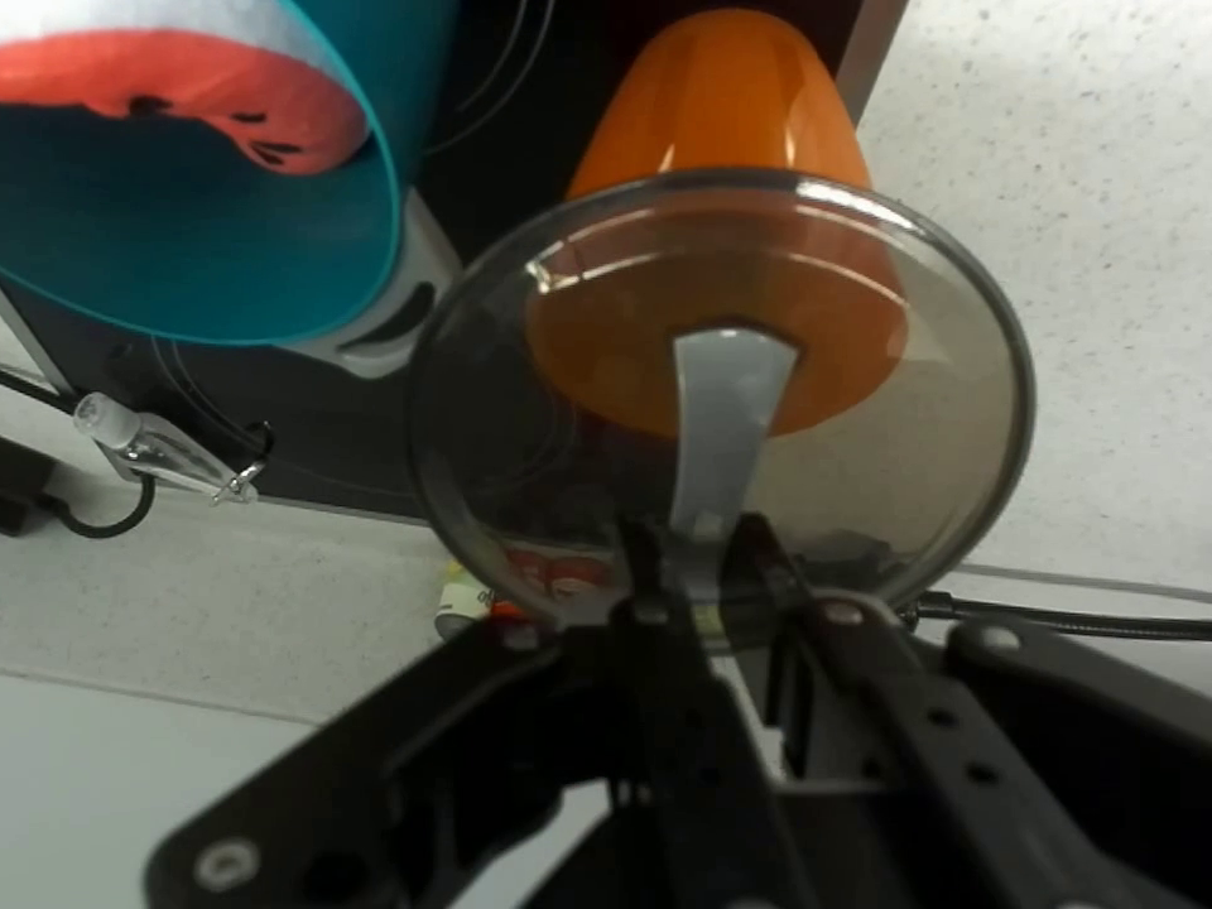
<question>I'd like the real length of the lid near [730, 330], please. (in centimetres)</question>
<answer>Looks like 9.8 centimetres.</answer>
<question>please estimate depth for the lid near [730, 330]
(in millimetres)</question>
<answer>I'd estimate 132 millimetres.</answer>
